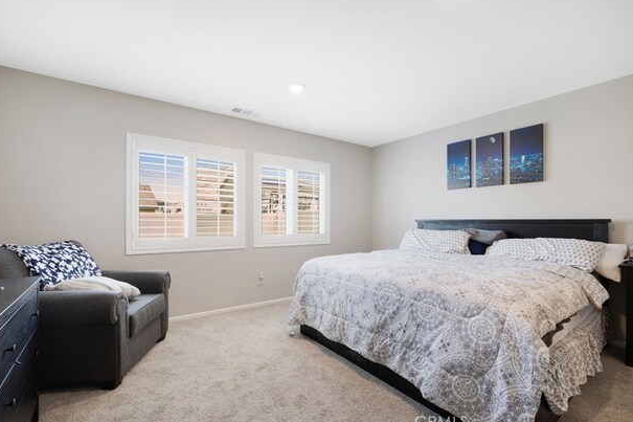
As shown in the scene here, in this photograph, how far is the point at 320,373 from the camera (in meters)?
2.31

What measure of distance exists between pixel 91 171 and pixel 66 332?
5.58 ft

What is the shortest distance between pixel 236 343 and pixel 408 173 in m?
3.42

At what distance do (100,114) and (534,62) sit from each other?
4.10 metres

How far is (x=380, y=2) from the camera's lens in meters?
1.83

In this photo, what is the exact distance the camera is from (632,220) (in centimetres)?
267

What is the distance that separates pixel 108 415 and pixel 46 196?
2.12 m

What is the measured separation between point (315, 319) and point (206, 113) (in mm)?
2782

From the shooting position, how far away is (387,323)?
6.88 feet

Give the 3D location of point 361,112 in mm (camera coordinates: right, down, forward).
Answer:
(564, -1222, 3709)

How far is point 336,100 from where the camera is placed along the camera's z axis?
3.34 metres

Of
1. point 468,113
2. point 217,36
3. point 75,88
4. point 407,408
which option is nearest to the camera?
point 407,408

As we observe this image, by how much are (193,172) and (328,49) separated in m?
2.19

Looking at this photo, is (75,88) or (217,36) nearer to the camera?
(217,36)

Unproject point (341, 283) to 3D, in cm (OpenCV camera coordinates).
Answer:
(22, 62, 257)

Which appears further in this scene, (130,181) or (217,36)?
(130,181)

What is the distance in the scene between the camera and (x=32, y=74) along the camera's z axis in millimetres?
2823

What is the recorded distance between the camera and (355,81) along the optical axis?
2.88 metres

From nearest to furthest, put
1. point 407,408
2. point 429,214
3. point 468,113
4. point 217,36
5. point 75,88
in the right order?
point 407,408 < point 217,36 < point 75,88 < point 468,113 < point 429,214

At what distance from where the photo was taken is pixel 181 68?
270cm

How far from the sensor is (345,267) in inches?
105

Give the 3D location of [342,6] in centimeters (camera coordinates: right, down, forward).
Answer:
(17, -128, 187)

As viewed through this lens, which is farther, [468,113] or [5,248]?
[468,113]
